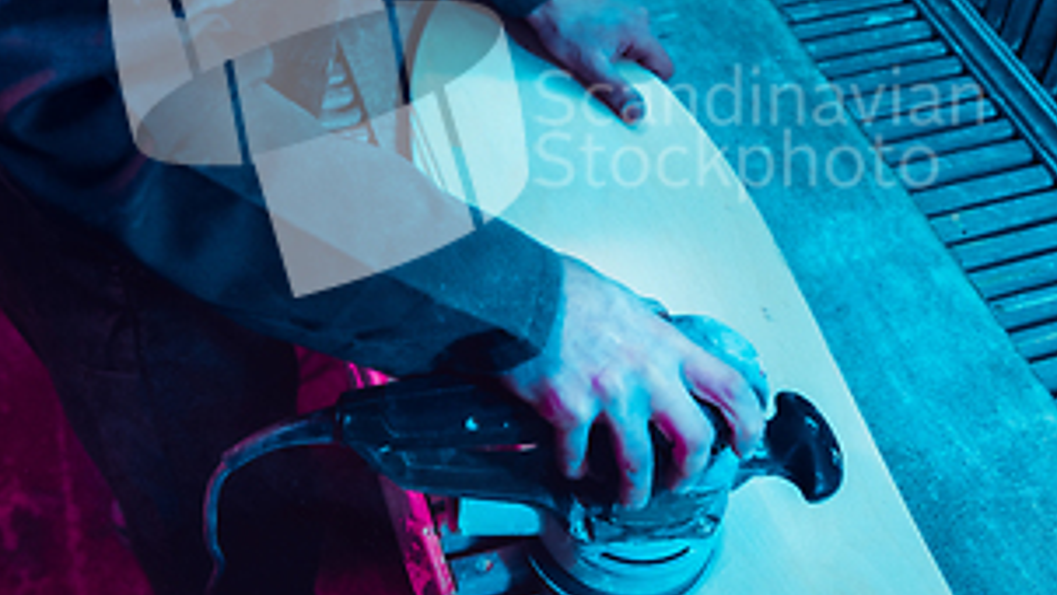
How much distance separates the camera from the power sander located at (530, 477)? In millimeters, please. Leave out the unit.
1054
